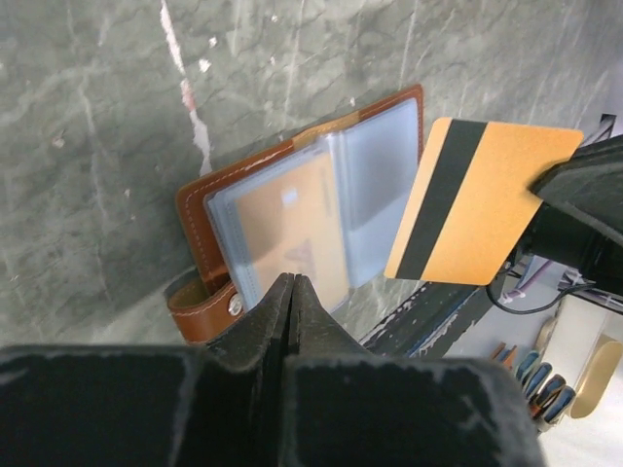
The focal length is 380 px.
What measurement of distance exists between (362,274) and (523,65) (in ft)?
0.77

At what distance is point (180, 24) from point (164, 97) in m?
0.02

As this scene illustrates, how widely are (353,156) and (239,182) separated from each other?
65 mm

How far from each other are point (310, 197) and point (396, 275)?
0.06 metres

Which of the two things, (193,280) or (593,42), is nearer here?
(193,280)

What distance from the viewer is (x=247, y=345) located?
0.260 ft

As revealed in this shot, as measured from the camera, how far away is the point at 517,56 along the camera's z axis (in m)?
0.30

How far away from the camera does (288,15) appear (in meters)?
0.15

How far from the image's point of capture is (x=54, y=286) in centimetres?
12.5

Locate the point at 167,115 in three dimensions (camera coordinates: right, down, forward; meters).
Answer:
(-0.049, -0.042, 0.132)

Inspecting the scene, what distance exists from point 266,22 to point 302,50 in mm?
20

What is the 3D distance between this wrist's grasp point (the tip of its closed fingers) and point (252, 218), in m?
0.04

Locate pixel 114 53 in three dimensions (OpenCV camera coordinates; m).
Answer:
(-0.060, -0.056, 0.115)

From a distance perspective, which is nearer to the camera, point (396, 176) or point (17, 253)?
point (17, 253)

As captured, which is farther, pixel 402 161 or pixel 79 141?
pixel 402 161

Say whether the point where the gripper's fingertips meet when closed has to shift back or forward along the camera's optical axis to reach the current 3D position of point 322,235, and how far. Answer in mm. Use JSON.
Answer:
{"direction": "forward", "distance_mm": 39}

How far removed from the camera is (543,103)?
36.8cm

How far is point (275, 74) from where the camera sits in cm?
15.6

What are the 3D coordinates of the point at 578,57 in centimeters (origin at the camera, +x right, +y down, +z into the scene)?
(28.1, -18.7, 39.6)

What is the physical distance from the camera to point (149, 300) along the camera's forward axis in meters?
0.15

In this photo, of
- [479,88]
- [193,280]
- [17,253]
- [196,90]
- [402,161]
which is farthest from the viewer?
[479,88]

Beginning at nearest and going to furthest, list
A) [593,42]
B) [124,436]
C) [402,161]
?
[124,436] < [402,161] < [593,42]

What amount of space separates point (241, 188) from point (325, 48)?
0.07 meters

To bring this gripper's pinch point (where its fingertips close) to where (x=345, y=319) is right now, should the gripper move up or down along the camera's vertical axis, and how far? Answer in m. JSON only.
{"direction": "down", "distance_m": 0.036}

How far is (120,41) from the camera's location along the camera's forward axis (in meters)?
0.12

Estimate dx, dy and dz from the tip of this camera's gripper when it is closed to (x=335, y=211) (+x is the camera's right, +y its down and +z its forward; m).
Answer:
(0.011, -0.031, 0.041)

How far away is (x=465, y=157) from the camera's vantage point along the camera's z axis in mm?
139
